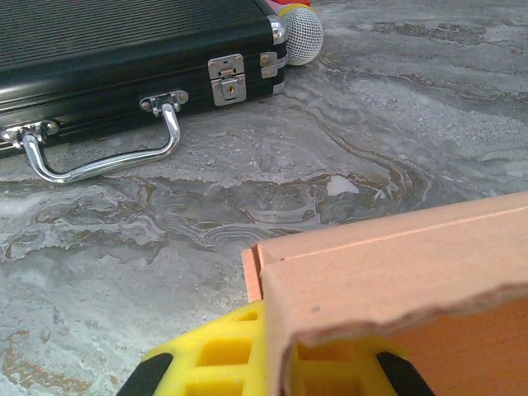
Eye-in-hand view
> In the camera image, which one lacks the other on its left side: the metal latch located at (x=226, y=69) or the chrome handle?
the chrome handle
> If each object's y is its pixel distance from the top edge of the image, which is farther from zero, the metal latch or the chrome handle?
the chrome handle
> If a vertical line swept across the image from right to left, which would it hit last: the metal latch or the chrome handle?
the chrome handle
